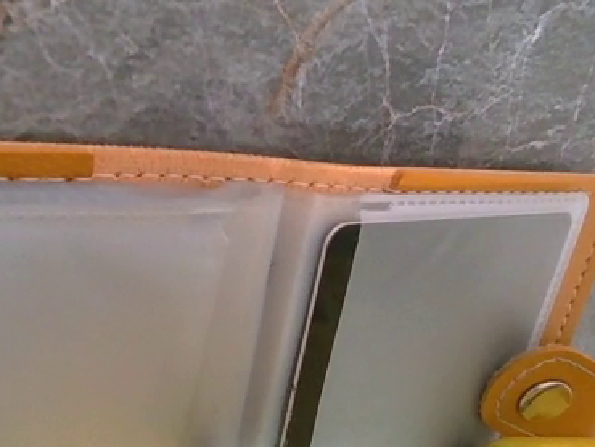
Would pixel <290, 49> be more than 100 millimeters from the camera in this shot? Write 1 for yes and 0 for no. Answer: 0
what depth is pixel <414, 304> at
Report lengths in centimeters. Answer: 10 centimeters
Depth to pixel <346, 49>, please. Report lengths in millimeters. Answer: 88 millimeters
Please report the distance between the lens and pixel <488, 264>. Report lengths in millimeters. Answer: 110 millimeters
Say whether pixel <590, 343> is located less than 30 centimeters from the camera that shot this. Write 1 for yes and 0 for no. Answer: 1
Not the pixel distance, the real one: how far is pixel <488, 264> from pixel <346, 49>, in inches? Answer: 2 inches
